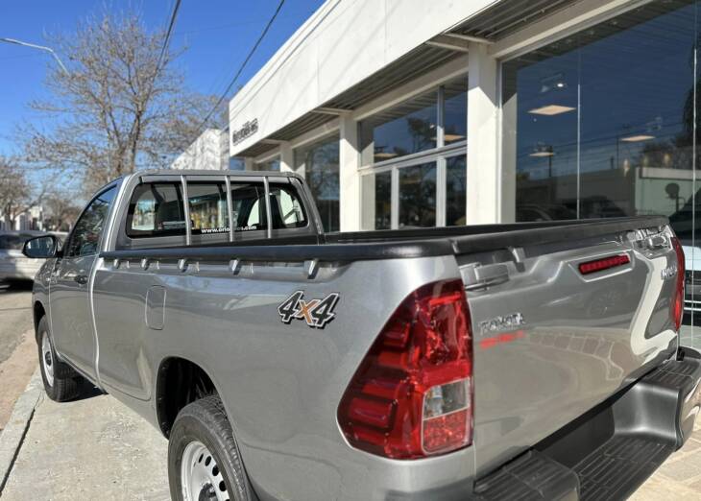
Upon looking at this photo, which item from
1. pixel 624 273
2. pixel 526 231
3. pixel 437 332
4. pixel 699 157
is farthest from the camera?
pixel 699 157

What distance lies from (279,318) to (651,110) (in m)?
6.59

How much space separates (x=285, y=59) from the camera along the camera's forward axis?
13.3 meters

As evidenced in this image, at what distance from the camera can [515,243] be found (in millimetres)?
1793

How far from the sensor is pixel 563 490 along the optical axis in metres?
1.73

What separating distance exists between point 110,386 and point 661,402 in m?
3.15

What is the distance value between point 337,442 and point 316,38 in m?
10.9

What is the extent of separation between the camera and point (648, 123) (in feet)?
22.4

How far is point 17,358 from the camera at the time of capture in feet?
22.8

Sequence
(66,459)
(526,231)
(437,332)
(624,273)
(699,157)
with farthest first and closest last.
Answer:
(699,157), (66,459), (624,273), (526,231), (437,332)

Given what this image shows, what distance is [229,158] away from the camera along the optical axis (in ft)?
71.4

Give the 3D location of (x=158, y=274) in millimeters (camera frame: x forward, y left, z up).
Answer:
(2709, 953, -117)

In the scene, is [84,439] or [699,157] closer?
[84,439]

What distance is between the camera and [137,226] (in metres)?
3.92

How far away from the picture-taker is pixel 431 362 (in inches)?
61.0

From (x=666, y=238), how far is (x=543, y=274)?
4.45ft

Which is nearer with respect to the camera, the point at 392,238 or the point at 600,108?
the point at 392,238

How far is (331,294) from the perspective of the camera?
167 centimetres

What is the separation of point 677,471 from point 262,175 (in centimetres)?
361

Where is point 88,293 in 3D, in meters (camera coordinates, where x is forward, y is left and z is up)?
(3.67, 1.76, -0.29)

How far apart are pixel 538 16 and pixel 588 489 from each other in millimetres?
6367

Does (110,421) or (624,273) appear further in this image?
(110,421)

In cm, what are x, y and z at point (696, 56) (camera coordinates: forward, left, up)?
(610, -388, 218)
